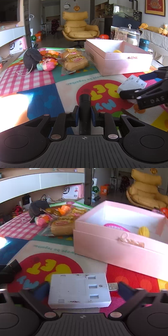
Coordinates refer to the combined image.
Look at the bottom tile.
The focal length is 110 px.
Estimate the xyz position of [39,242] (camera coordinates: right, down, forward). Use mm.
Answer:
(-104, -23, 246)

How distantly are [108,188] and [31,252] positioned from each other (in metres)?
4.489

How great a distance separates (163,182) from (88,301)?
18.560 ft

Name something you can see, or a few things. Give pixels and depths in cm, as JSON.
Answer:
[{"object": "yellow toy", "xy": [143, 231], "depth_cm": 24.2}, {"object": "white charger block", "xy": [78, 289], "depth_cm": 11.7}, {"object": "open pink box", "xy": [119, 252], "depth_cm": 17.0}]

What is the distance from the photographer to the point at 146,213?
27.0cm

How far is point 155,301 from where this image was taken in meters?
0.062

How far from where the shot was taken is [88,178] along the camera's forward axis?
193.5 centimetres

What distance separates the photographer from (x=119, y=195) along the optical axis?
12.076 feet

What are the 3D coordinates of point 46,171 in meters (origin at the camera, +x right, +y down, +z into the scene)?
(-0.490, -1.086, 1.147)

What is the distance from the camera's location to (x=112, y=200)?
9.434 feet

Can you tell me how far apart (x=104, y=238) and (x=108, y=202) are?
0.607 feet

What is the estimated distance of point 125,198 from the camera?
3.234 m

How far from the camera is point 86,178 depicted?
1866 mm

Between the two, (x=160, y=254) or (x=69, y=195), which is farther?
(x=69, y=195)

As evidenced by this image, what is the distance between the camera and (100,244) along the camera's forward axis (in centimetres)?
17.7

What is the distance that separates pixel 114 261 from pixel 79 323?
5.76 inches

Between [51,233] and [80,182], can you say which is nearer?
[51,233]
